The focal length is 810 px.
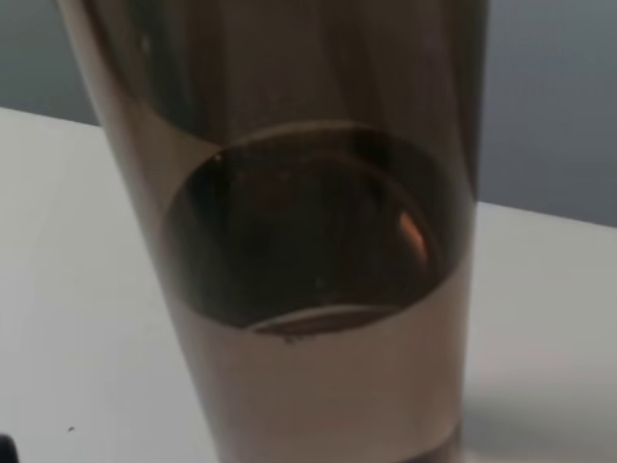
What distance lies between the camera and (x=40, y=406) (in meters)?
0.27

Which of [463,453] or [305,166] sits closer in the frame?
[305,166]

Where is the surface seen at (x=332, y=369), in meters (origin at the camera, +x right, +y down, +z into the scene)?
(0.005, 0.027, 0.160)

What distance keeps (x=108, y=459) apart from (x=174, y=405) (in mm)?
27

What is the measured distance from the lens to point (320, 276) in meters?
0.14

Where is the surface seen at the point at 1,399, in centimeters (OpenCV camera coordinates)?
(-10.2, 5.6, 27.2)

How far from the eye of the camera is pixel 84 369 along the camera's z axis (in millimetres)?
280

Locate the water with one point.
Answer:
(316,380)

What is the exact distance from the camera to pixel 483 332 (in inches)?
11.19

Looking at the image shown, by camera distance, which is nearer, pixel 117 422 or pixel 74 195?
pixel 117 422

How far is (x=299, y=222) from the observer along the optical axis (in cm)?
13.5

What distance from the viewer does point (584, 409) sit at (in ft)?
0.85

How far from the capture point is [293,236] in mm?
137

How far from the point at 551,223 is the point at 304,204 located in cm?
21.5

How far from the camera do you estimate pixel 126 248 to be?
0.33 metres

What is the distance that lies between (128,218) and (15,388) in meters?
0.09

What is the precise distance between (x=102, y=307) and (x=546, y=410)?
0.16m

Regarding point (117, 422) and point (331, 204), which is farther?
point (117, 422)
